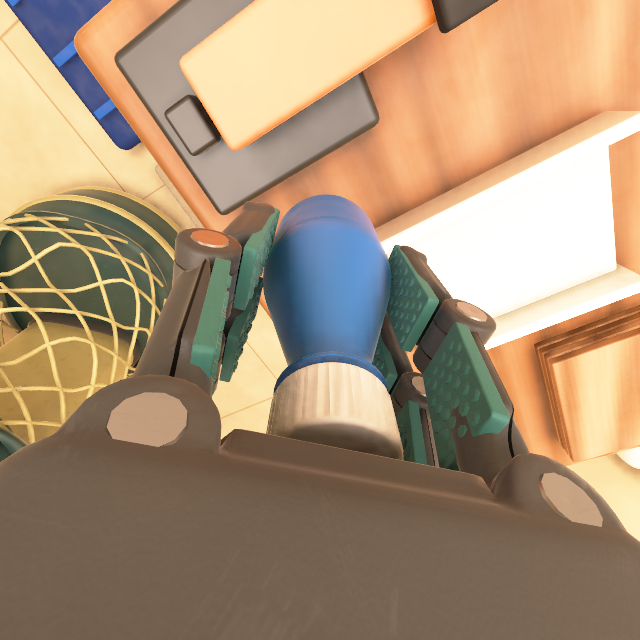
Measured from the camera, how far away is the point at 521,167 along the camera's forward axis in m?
0.212

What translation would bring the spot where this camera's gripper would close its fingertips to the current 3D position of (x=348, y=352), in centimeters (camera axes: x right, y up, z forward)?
(0.7, -1.5, -4.9)

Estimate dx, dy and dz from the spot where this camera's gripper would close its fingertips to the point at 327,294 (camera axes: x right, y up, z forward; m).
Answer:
(0.002, 0.000, -0.035)

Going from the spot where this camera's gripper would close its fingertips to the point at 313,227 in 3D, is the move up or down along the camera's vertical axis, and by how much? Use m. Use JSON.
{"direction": "up", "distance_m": 0.025}

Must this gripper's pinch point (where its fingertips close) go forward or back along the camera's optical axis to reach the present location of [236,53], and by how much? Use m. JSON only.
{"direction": "forward", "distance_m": 0.021}

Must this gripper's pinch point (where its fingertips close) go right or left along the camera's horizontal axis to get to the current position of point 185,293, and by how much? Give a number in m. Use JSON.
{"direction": "left", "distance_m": 0.028}

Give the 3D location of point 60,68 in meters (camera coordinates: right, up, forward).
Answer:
(-0.617, 0.598, 0.788)

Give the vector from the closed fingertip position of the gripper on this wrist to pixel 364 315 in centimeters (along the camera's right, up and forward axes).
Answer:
(1.2, -0.6, -3.5)

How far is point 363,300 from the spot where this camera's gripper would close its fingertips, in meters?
0.034

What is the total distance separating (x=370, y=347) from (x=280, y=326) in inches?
1.10

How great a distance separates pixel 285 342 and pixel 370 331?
2.4cm

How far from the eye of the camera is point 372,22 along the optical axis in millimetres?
145

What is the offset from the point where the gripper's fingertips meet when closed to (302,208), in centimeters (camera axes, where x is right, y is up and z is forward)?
(-0.8, 4.1, 1.5)

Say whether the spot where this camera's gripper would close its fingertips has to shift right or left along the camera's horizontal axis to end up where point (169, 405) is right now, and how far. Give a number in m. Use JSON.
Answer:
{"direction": "left", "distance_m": 0.018}

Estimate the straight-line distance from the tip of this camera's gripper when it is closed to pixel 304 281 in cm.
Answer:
2.9

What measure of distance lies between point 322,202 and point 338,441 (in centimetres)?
11.1

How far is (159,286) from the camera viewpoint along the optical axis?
920 millimetres

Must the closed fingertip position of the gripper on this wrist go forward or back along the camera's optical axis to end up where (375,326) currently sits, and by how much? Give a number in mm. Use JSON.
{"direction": "back", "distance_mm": 31}

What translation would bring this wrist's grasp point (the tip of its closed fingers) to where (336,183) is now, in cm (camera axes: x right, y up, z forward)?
(1.2, 9.2, 11.3)

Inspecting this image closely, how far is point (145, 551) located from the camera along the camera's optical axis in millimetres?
26
